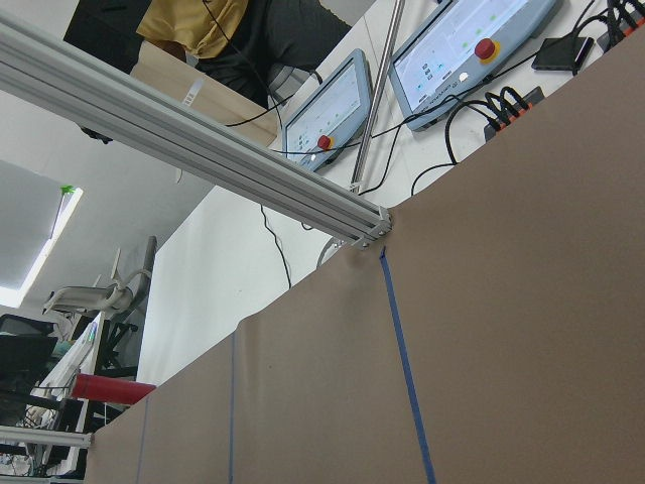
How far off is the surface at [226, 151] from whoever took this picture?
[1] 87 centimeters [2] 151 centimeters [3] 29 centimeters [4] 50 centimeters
[4] 50 centimeters
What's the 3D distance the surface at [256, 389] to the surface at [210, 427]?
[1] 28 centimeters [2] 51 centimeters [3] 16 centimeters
[3] 16 centimeters
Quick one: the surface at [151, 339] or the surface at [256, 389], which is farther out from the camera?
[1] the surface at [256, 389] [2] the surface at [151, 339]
[2] the surface at [151, 339]
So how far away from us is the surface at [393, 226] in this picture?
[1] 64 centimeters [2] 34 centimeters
[1] 64 centimeters
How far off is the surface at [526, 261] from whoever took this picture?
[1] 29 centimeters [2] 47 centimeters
[2] 47 centimeters
